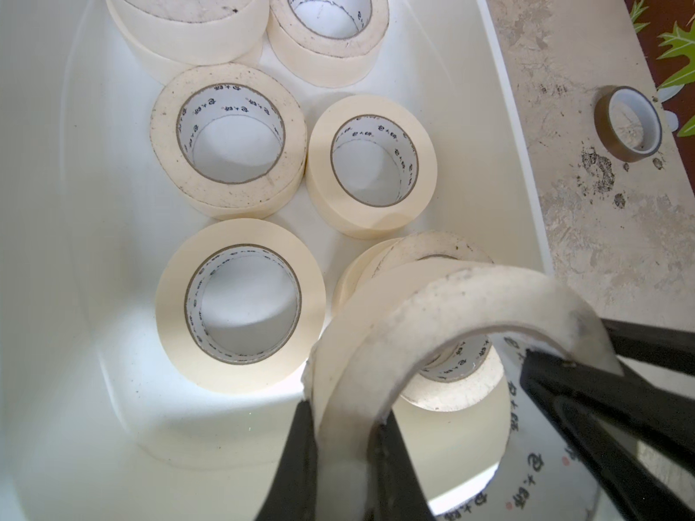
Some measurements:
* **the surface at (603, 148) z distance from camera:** 37 cm
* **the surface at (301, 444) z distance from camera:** 7 cm
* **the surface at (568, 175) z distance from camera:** 35 cm
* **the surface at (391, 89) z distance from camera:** 31 cm
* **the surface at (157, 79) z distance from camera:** 25 cm
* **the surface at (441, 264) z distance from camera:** 9 cm
